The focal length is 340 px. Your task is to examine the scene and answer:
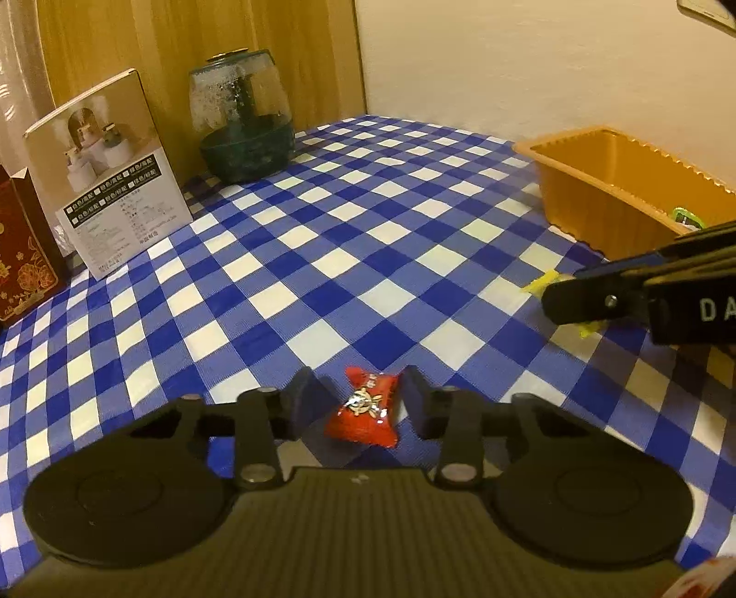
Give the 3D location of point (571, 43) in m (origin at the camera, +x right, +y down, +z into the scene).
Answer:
(0.259, -0.301, 0.273)

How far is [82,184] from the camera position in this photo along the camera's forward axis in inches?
9.37

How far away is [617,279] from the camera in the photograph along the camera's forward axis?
0.320 feet

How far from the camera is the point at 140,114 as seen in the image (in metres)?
0.25

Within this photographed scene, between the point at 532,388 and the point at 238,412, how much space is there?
141 millimetres

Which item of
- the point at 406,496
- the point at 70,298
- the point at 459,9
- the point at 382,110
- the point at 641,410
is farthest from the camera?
the point at 382,110

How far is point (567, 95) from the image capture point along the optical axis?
32.2cm

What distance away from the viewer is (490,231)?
26.4 centimetres

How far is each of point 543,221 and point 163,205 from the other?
1.212 feet

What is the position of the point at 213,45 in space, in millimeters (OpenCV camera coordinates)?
(-205, -346, 360)

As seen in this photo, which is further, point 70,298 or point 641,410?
point 70,298

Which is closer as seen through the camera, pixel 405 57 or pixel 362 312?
pixel 362 312

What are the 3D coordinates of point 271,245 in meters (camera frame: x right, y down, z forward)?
(-0.074, -0.039, 0.285)

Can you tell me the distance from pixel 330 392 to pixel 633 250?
22.9 cm

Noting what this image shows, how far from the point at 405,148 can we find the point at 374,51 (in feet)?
0.83

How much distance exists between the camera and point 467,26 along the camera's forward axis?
0.36m

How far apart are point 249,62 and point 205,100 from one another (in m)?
0.07

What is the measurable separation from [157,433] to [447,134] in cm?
50.6

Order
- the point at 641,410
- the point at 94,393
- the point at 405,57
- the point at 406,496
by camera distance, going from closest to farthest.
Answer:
the point at 406,496, the point at 641,410, the point at 94,393, the point at 405,57

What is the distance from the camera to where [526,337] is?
180 mm

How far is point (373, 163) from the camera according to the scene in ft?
1.29

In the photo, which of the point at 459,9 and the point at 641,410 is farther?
the point at 459,9

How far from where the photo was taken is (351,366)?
7.05 inches
